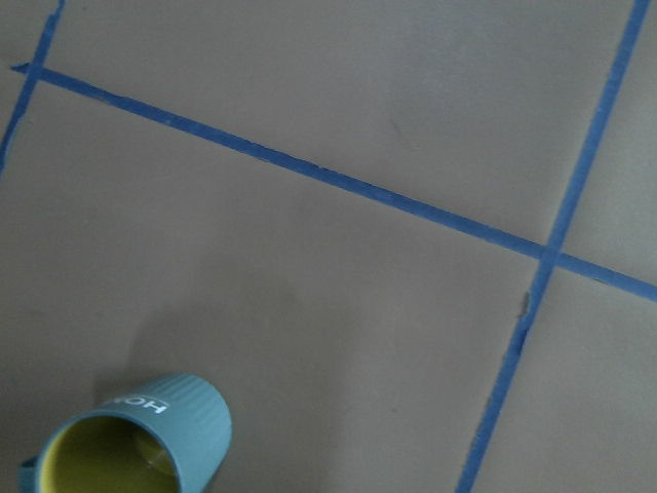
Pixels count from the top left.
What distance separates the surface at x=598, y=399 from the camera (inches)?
12.7 inches
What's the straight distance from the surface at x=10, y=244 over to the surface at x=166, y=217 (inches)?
4.8 inches
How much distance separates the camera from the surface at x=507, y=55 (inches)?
13.1 inches
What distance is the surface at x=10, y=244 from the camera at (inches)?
14.0 inches
